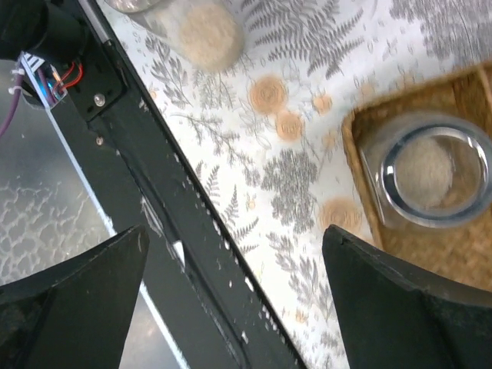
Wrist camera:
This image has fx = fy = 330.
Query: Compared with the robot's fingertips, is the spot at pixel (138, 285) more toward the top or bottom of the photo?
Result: Bottom
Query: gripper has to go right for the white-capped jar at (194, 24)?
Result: No
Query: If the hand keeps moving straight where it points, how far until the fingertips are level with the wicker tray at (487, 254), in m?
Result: Approximately 0.061 m
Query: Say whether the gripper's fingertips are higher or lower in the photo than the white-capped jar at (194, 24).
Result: Lower
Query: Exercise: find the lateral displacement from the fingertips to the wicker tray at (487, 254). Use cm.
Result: Right 22.4 cm
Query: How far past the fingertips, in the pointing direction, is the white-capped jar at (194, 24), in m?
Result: Approximately 0.196 m
